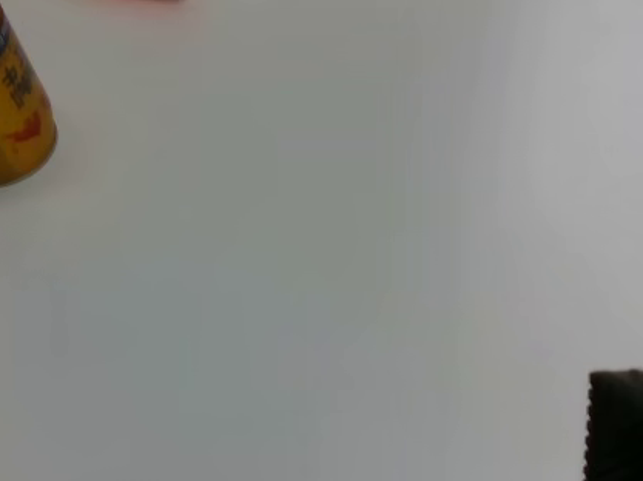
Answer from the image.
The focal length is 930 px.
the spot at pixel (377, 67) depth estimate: 51.5 centimeters
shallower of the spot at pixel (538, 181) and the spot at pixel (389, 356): the spot at pixel (389, 356)
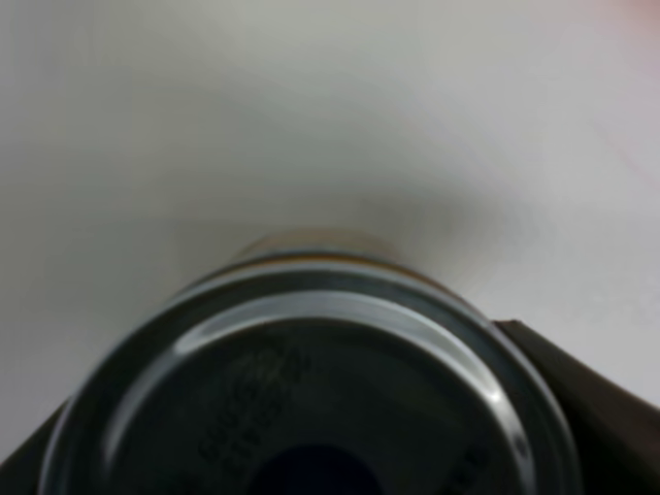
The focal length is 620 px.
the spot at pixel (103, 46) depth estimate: 16.0 centimeters
